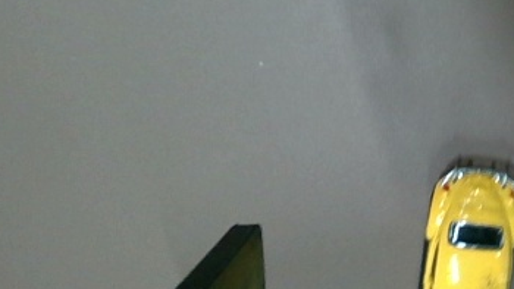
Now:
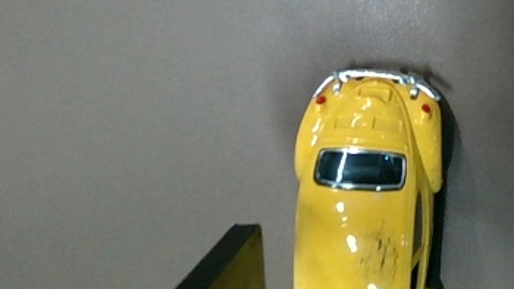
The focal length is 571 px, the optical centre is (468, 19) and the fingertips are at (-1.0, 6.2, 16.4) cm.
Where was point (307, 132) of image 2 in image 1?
[442, 207]
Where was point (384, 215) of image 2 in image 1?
[491, 265]
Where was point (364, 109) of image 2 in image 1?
[475, 195]
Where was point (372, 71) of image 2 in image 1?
[476, 163]
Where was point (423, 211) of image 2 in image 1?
[509, 261]
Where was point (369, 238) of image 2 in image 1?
[482, 279]
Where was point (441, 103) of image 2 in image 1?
out of view
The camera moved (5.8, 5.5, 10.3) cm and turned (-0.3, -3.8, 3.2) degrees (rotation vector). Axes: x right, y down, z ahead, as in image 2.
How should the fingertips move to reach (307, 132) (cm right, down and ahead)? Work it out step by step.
In image 1: (442, 207)
Lens distortion: small
Without the rotation = (442, 207) rotated by (0.3, 3.8, -3.2) degrees = (490, 204)
Shift in x = 490 − 307 = 183 px
Pixels from centre = 490 − 468 = 22 px
Depth = (focal length × move right − pixels from centre × move ahead) ÷ shift = (571 × 5.8 − 22 × 10.3) ÷ 183 = (3311.8 − 226.6) ÷ 183 = 3085.2 ÷ 183 = 16.9 cm
Right of the camera = (x − centre x) × depth ÷ focal length = (307 − 468) × 16.9 ÷ 571 = -4.8 cm
Down from the camera = (y − centre y) × depth ÷ focal length = (132 − 19) × 16.9 ÷ 571 = 3.3 cm
From the fingertips = (right, down, depth) − fingertips = (-4.8, 3.3, 16.9) − (-1.0, 6.2, 16.4) = (-3.8, -2.9, 0.5) cm
If I closed now, would that point be between the fingertips? no
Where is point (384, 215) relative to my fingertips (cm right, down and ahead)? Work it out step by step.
In image 1: (491, 265)
Lens distortion: small
Without the rotation = (491, 265) rotated by (0.3, 3.8, -3.2) degrees = (543, 260)
Shift in x = 543 − 384 = 159 px
Pixels from centre = 543 − 468 = 75 px
Depth = (focal length × move right − pixels from centre × move ahead) ÷ shift = (571 × 5.8 − 75 × 10.3) ÷ 159 = (3311.8 − 772.5) ÷ 159 = 2539.3 ÷ 159 = 16.0 cm
Right of the camera = (x − centre x) × depth ÷ focal length = (384 − 468) × 16.0 ÷ 571 = -2.4 cm
Down from the camera = (y − centre y) × depth ÷ focal length = (215 − 19) × 16.0 ÷ 571 = 5.5 cm
From the fingertips = (right, down, depth) − fingertips = (-2.4, 5.5, 16.0) − (-1.0, 6.2, 16.4) = (-1.4, -0.7, -0.4) cm
If I closed now, would that point be between the fingertips? yes
